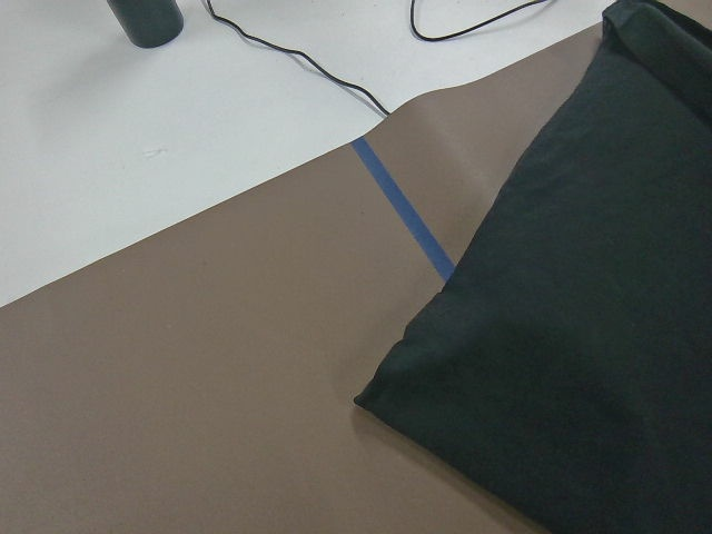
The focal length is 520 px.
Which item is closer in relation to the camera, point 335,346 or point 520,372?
point 520,372

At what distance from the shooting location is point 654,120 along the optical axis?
12.88 inches

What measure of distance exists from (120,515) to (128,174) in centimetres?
36.2

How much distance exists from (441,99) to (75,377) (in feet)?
0.98

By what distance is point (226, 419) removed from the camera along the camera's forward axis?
0.28 m

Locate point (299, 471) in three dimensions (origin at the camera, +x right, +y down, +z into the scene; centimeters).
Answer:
(-2.9, 10.2, 26.2)

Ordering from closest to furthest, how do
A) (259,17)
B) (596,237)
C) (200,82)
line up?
(596,237)
(200,82)
(259,17)

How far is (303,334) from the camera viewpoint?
298 mm

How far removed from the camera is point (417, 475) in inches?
9.95

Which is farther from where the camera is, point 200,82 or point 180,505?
point 200,82

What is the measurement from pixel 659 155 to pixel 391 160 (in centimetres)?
16.5

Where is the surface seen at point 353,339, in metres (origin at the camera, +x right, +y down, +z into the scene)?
(-0.002, 0.039, 0.292)

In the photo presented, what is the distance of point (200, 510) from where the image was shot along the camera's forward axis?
259 millimetres

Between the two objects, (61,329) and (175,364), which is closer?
(175,364)

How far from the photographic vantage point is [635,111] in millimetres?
333

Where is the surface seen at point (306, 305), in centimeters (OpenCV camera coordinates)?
(-3.0, 2.1, 30.7)

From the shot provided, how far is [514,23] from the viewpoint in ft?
1.83

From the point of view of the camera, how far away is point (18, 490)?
27.8 cm

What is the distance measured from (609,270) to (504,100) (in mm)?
146

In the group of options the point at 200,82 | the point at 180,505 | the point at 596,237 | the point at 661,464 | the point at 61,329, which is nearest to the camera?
the point at 661,464

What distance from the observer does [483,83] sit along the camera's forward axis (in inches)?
14.60

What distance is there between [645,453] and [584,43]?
290 millimetres

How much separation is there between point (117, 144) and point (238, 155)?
14.2cm
